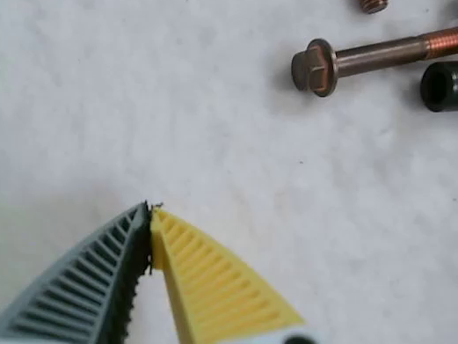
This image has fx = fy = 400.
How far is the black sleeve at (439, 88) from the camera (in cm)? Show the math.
Real size: about 1.7 cm
Opposite edges: (439, 62), (439, 111)
Apparent size = 111 - 62 = 49 px
Distance from the camera = focal length * real size / apparent size = 400 * 1.7 / 49 = 13.9 cm
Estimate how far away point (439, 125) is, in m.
0.15
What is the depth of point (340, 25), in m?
0.15
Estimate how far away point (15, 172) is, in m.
0.15
